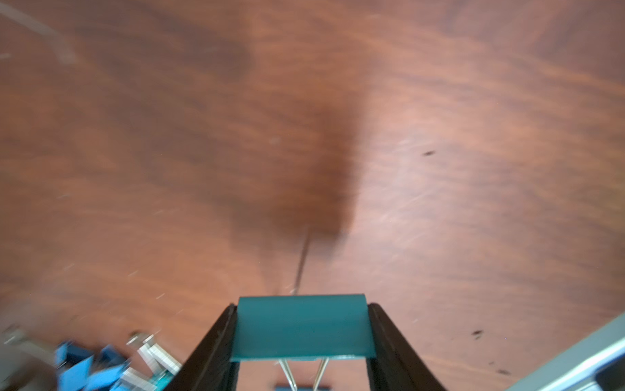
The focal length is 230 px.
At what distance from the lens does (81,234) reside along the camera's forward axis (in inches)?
5.27

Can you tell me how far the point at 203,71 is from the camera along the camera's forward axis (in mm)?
83

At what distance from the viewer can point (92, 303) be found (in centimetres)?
16.9

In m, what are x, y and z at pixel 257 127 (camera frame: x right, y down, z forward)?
(-0.023, -0.026, 0.092)

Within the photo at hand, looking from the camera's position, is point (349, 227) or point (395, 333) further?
point (349, 227)

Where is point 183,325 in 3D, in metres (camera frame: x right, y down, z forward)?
(-0.097, 0.090, 0.171)

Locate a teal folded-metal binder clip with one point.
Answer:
(299, 327)

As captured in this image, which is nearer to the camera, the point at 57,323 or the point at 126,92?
the point at 126,92

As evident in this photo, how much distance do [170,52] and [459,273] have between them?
15.9cm

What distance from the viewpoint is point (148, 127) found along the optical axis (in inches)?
3.80

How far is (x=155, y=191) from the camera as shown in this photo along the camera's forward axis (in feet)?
0.371

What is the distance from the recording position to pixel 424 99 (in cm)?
8.2

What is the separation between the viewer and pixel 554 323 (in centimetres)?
13.3

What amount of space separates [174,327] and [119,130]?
0.143m

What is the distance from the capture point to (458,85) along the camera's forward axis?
0.079m

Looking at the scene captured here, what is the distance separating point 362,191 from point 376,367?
6.2cm

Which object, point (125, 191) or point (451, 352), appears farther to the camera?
point (451, 352)

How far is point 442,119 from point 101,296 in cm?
23.6
